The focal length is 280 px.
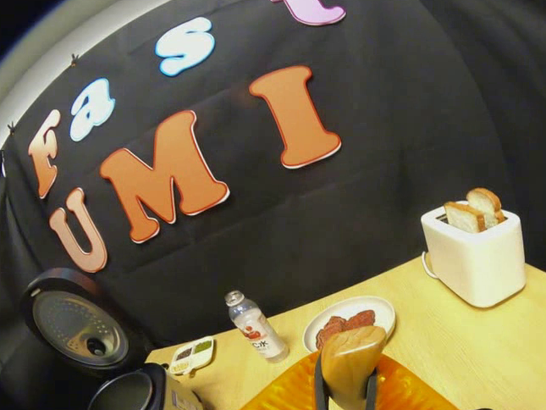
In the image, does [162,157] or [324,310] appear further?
[162,157]

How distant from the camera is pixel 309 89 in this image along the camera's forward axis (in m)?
0.646

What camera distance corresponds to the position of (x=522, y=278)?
0.283m

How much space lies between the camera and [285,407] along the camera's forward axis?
0.076 meters

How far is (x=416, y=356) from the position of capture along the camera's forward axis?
309 mm

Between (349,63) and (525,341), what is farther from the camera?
(349,63)

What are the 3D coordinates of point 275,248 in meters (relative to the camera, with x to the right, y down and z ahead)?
(0.005, 0.129, 0.713)

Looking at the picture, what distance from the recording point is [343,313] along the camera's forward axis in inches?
20.71

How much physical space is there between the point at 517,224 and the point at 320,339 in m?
0.426

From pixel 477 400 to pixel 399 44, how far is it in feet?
2.977

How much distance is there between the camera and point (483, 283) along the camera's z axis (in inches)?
11.90

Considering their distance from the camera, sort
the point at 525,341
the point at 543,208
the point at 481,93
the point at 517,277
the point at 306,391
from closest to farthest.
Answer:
the point at 306,391
the point at 525,341
the point at 517,277
the point at 543,208
the point at 481,93

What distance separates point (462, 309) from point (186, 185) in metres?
0.708

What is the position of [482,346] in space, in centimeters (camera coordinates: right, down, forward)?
(28.2, 22.5, 24.8)

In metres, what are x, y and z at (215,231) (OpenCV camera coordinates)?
(-0.157, 0.077, 0.723)

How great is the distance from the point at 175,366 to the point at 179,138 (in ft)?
2.264

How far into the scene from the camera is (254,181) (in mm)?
696

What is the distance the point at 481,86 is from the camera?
54.4 cm

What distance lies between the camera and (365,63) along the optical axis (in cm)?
61.7

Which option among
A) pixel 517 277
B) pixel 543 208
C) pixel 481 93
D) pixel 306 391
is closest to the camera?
pixel 306 391

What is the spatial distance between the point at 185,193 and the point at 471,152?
0.795 metres

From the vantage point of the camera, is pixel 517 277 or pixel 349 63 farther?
pixel 349 63

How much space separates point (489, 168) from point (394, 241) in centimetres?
38.7
